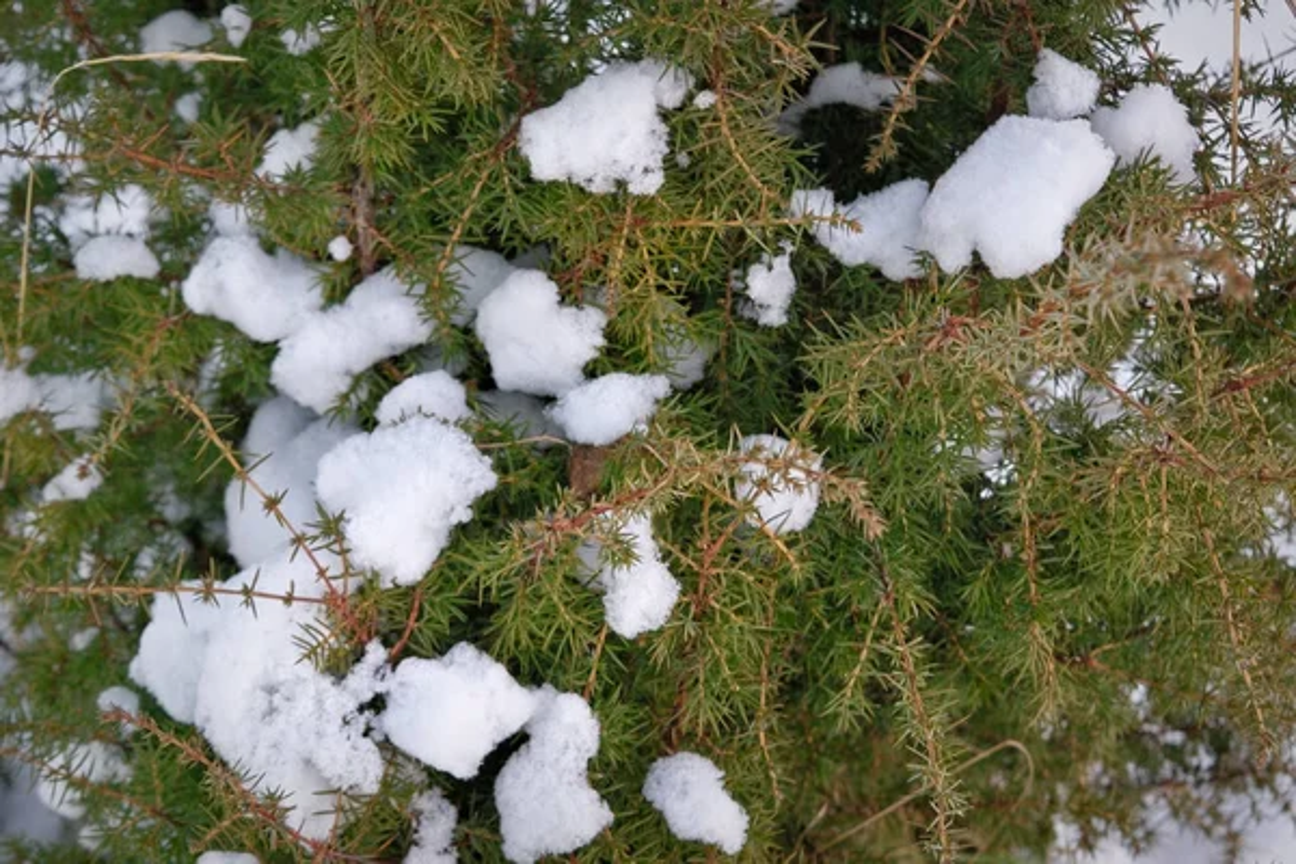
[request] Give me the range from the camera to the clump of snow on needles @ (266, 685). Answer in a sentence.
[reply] I'd estimate 82.4 cm.
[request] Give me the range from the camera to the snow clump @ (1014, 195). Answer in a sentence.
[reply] I'd estimate 75.9 cm.
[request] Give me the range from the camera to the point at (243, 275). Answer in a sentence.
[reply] I'd estimate 88.2 cm.
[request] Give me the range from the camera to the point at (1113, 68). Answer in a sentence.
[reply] I'd estimate 83.5 cm.
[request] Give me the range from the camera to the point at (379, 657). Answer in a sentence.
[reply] I'd estimate 80.9 cm.
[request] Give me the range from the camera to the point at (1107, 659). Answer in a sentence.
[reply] I'd estimate 92.6 cm.
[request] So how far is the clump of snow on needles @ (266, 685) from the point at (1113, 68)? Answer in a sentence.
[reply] My estimate is 53.8 cm.
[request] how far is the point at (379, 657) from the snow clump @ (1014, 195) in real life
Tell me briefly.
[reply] 38.3 cm or so.
